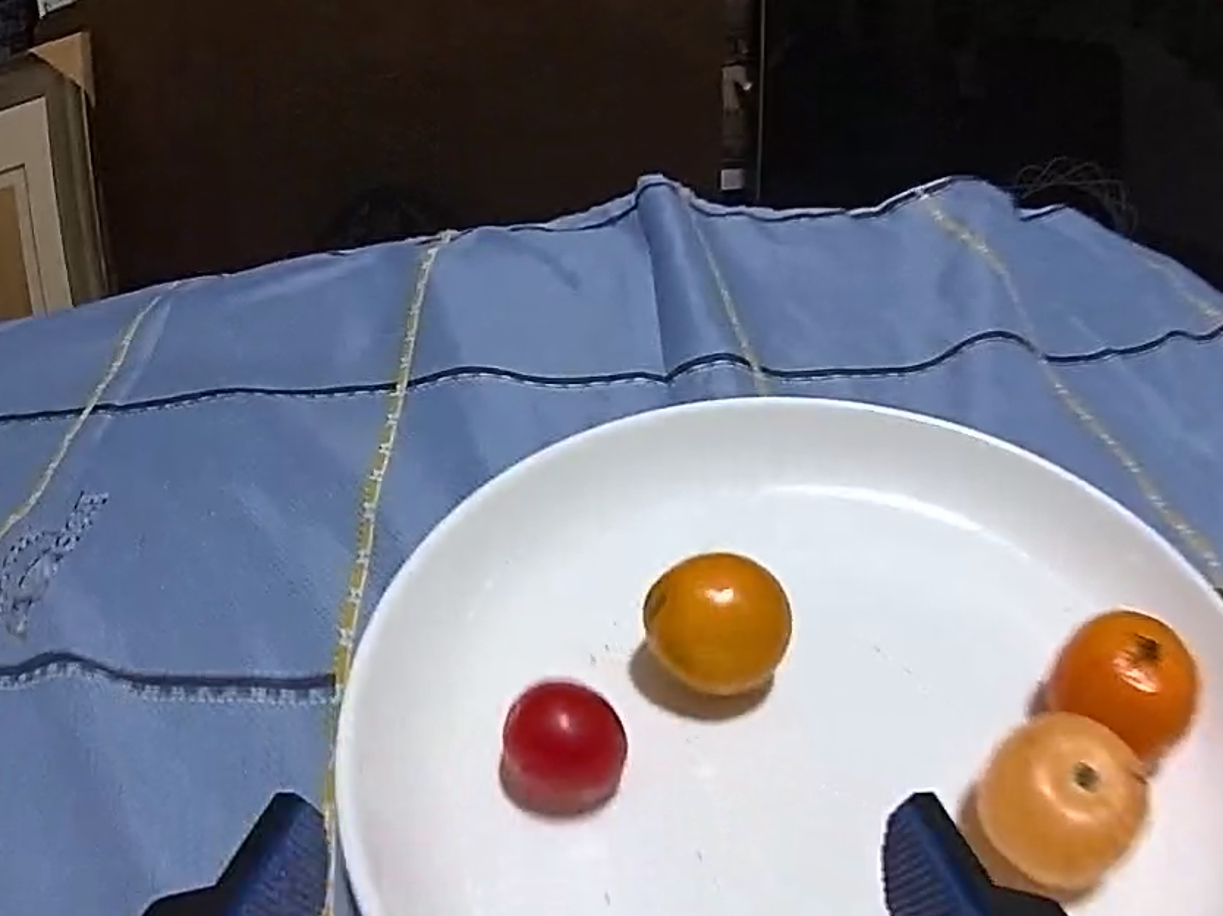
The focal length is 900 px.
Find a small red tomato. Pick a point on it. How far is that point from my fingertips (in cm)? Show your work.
Where the fingertips would meet: pixel (600, 814), depth ≈ 13.1 cm
Small red tomato: pixel (560, 745), depth ≈ 20.5 cm
Ahead = object depth - fingertip depth = 20.5 - 13.1 = 7.4 cm
Right of the fingertips ≈ -0.9 cm
Down from the fingertips ≈ 0.3 cm
Distance = sqrt(ahead^2 + right^2 + down^2) = sqrt(7.4^2 + (-0.9)^2 + 0.3^2) = 7.5 cm
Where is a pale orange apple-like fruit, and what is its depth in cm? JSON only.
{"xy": [1063, 799], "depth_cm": 18.5}
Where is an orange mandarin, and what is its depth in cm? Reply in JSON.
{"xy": [1125, 682], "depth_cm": 20.3}
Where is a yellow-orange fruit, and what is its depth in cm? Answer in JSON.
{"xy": [717, 619], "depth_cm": 22.5}
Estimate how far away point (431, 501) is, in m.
0.32
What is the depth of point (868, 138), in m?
1.05
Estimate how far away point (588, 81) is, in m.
1.03
